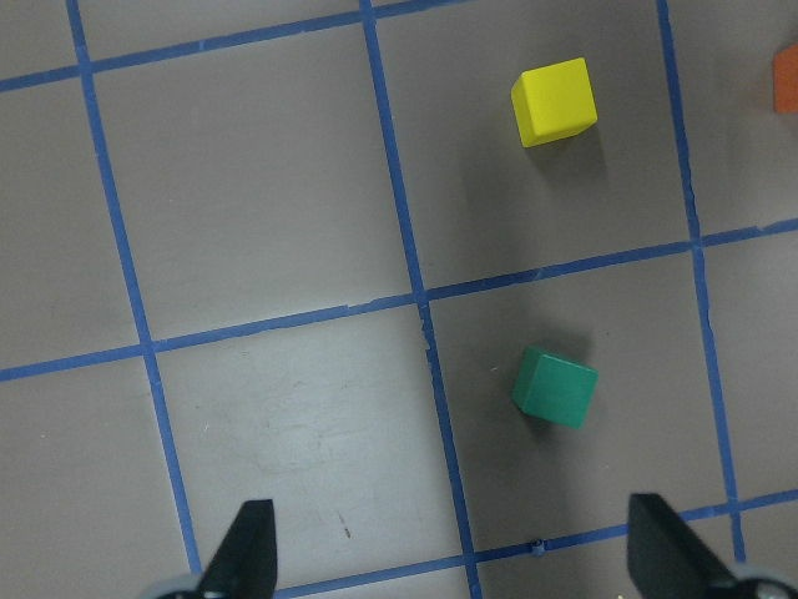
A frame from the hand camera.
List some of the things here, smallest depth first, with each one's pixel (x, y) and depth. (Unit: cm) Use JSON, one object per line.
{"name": "yellow cube", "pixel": [556, 101], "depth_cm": 43.7}
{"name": "green cube", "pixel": [549, 387], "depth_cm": 45.3}

